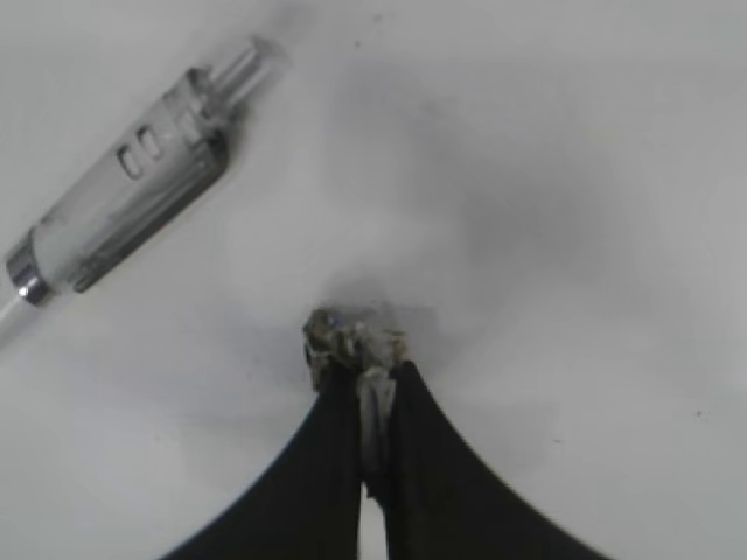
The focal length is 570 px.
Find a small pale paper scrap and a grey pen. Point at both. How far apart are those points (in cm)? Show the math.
Small pale paper scrap: at (353, 333), depth ≈ 11.5 cm
Grey pen: at (130, 223), depth ≈ 10.2 cm
Offset across the image ≈ 4.4 cm
Depth offset = 11.5 - 10.2 = 1.3 cm
Distance = sqrt(offset across the image^2 + depth offset^2) = sqrt(4.4^2 + 1.3^2) = 4.6 cm
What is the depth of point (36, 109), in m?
0.100
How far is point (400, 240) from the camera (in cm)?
11.2
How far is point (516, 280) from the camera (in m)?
0.117
